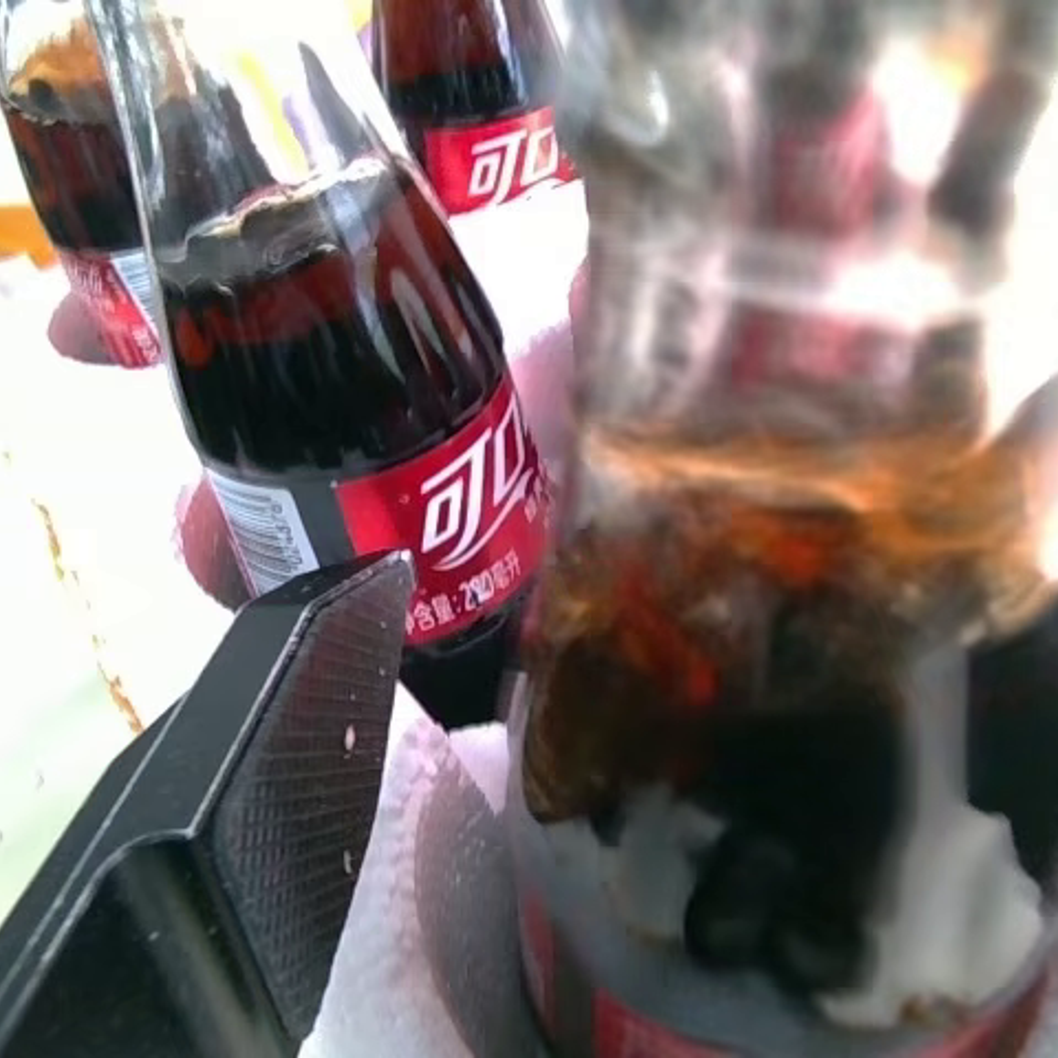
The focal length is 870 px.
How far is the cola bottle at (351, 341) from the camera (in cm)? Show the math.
Actual size ≈ 4.6 cm
Edge pixels: (179, 396), (486, 299)
Apparent size = √((486 − 179)² + (396 − 299)²) = 322 px
Depth = focal length × actual size / apparent size = 870 × 4.6 / 322 = 12.4 cm
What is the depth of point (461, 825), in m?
0.10
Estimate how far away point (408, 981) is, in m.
0.08
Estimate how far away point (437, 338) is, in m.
0.12
